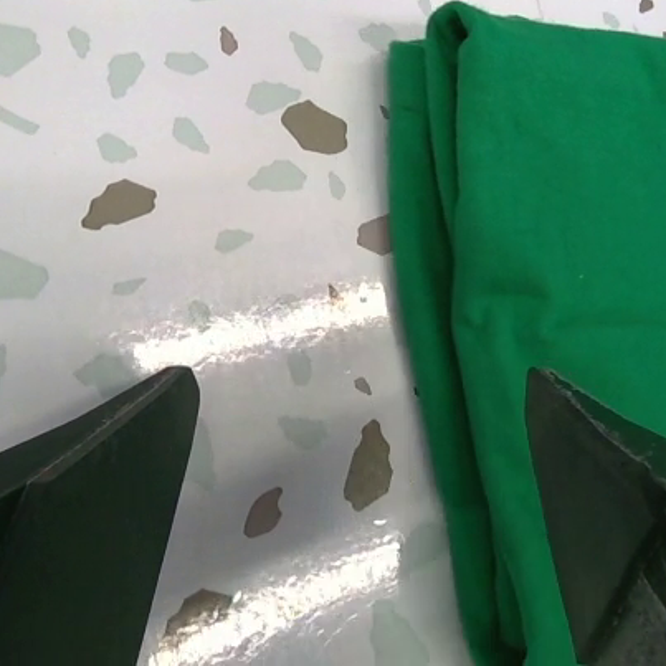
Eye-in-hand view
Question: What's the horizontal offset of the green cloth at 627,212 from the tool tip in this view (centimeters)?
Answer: right by 8.8 cm

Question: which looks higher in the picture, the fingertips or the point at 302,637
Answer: the fingertips

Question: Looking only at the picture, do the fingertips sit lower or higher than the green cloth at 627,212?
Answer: lower

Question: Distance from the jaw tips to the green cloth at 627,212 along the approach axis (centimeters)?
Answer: 8.1 cm

